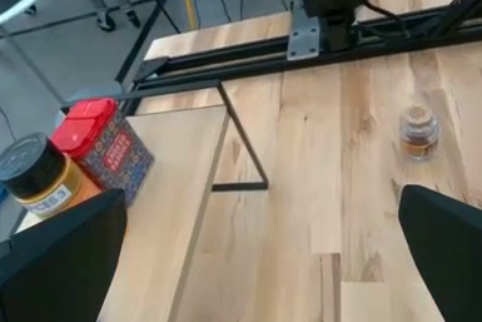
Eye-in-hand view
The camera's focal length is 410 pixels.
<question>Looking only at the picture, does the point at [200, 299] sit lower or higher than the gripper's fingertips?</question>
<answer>lower</answer>
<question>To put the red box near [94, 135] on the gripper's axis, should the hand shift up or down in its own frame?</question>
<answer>down</answer>
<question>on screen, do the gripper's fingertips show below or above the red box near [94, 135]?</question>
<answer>below</answer>
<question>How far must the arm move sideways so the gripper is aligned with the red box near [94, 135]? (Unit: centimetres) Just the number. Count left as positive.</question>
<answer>+12.2</answer>
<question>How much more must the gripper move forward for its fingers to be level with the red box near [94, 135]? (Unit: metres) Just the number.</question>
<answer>0.211</answer>
